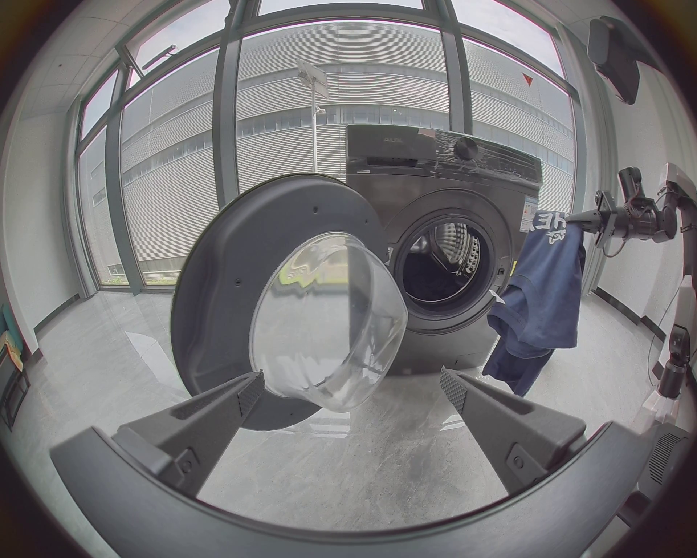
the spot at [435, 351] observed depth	63 cm
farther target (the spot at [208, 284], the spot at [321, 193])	the spot at [321, 193]
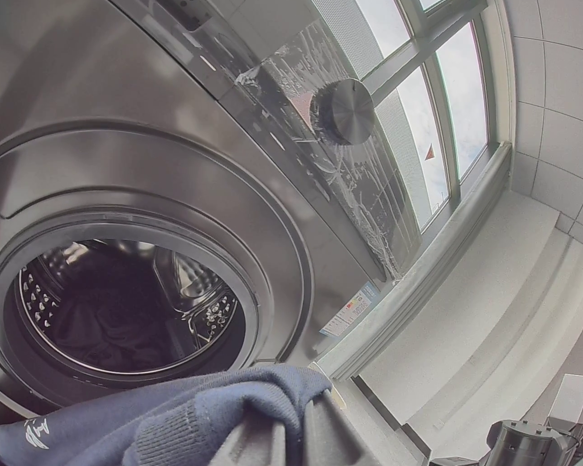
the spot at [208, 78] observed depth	14 cm
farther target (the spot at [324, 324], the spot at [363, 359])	the spot at [363, 359]
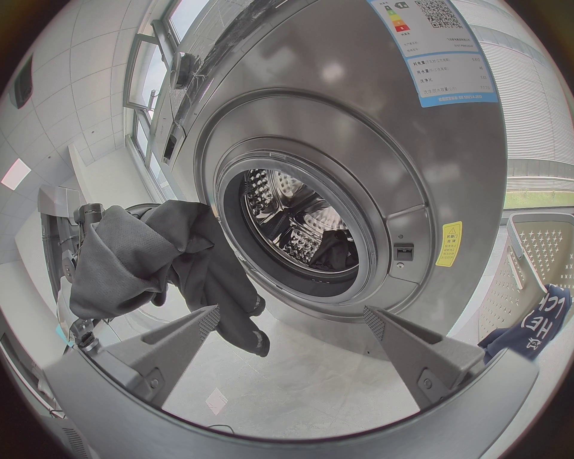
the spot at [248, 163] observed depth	19 cm
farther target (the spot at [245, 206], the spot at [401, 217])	the spot at [245, 206]
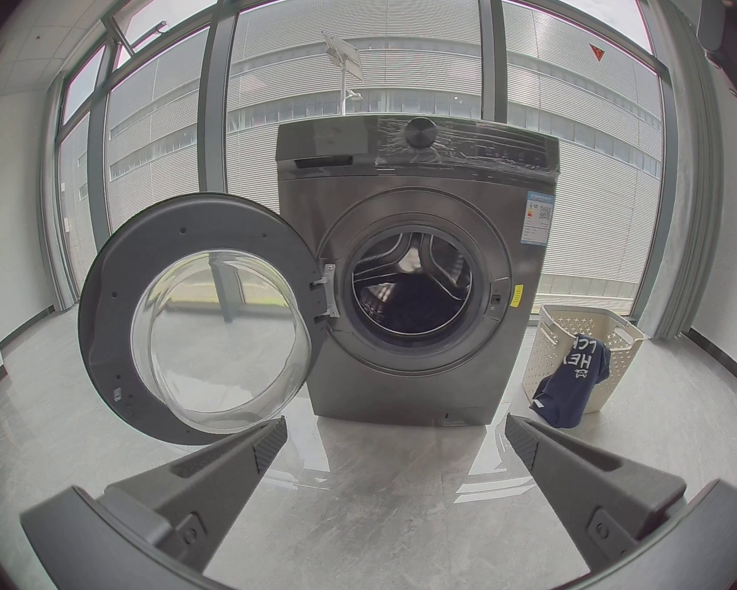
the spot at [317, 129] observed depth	40 cm
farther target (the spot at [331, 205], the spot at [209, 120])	the spot at [209, 120]
